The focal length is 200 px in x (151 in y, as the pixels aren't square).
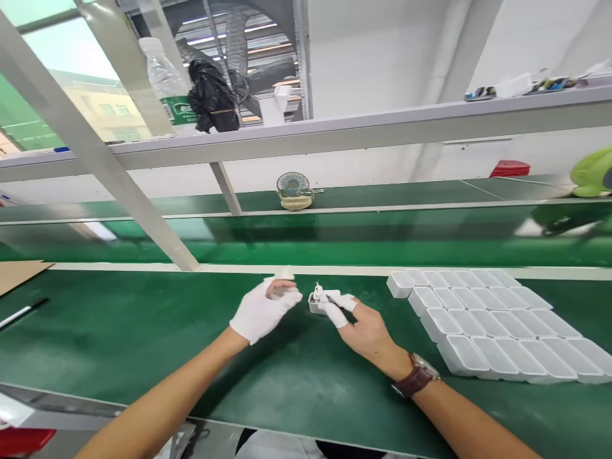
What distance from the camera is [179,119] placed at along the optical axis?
36.6 cm

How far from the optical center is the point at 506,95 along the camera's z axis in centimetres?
36.0

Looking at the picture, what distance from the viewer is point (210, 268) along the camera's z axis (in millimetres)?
583

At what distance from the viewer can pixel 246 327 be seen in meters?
0.291

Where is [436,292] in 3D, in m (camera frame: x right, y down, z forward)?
(0.266, 0.172, 0.437)

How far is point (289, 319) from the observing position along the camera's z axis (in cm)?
42.9

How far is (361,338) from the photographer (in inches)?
11.82

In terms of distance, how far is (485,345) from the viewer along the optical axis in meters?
0.339

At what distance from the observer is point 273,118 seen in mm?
388

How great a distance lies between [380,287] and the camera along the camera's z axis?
518 mm

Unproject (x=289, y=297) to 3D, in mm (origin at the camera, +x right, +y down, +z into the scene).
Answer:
(-27, 142, 312)
